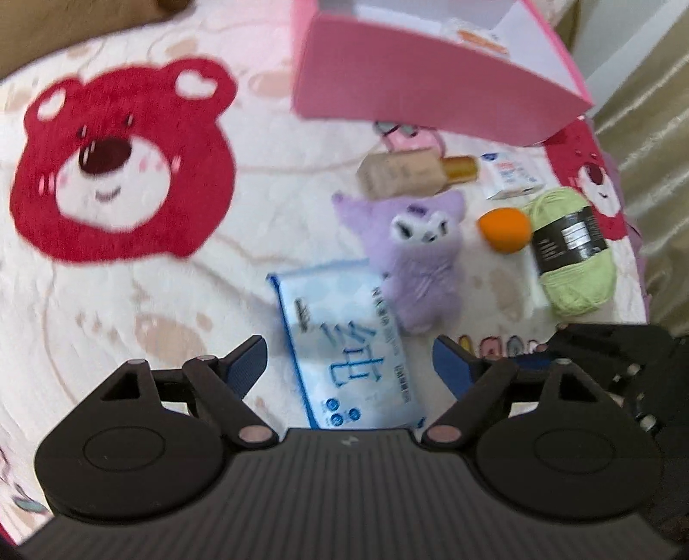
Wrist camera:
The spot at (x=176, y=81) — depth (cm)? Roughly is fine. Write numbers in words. twenty-three centimetres
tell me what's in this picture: a gripper is reaching over a white cloth with red bear faces on it, where a blue and white packet, a purple plush toy, a ball of green yarn, a small bottle, an orange object and a pink box are laid out.
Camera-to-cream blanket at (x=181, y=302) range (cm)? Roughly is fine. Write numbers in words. nineteen centimetres
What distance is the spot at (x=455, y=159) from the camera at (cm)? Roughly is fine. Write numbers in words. twenty-six centimetres
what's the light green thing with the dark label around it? it's a ball of yarn.
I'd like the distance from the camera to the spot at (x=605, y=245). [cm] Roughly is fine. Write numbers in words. twenty-three centimetres
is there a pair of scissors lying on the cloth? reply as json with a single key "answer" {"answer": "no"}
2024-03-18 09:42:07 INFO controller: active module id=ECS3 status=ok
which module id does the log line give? ECS3
